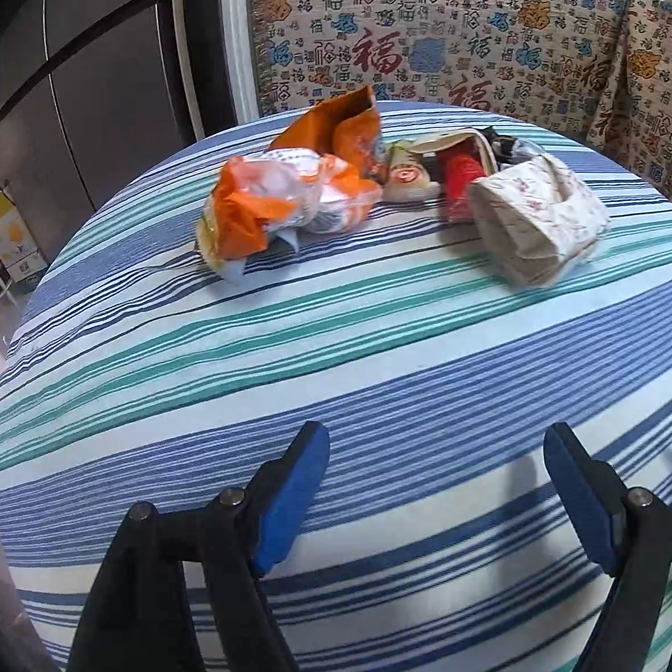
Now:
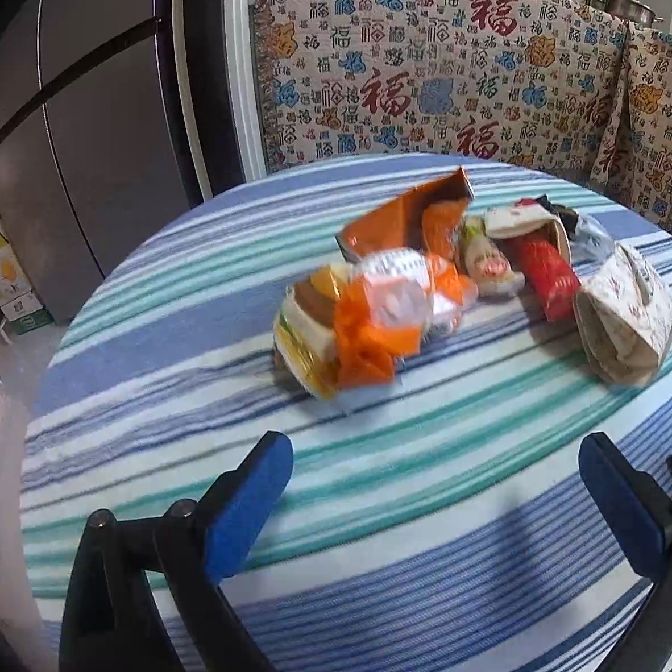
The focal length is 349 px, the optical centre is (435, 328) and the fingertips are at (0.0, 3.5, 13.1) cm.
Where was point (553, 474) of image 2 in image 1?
[421, 359]
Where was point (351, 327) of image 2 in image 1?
[222, 192]
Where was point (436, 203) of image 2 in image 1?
[350, 118]
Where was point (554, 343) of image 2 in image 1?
[462, 245]
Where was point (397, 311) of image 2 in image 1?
[267, 185]
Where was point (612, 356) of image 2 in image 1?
[512, 253]
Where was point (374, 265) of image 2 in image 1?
[265, 157]
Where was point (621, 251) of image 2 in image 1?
[543, 160]
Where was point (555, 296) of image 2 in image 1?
[463, 199]
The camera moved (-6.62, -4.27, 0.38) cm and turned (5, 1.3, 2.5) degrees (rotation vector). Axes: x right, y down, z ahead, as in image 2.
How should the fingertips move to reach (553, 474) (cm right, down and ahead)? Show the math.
Same point in image 1: (421, 359)
Lens distortion: too large to triangulate
Depth by eye: about 15.3 cm
Right of the camera: about 5.8 cm
Down from the camera: about 7.1 cm
From the fingertips = (right, down, depth) - fingertips = (5.8, 7.1, 15.3) - (0.0, 3.5, 13.1) = (5.8, 3.6, 2.2) cm
Would the fingertips close on that exact spot? no
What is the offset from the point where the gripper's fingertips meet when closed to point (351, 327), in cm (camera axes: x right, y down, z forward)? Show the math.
Same point in image 1: (222, 192)
Lens distortion: too large to triangulate
Depth by eye: about 12.1 cm
Right of the camera = (x - centre x) * depth / focal length = (351 - 435) * 12.1 / 349 = -2.9 cm
Down from the camera = (y - centre y) * depth / focal length = (327 - 328) * 12.1 / 349 = 0.0 cm
From the fingertips = (right, down, depth) - fingertips = (-2.9, 0.0, 12.1) - (0.0, 3.5, 13.1) = (-2.9, -3.5, -1.0) cm
Would the fingertips close on that exact spot? no
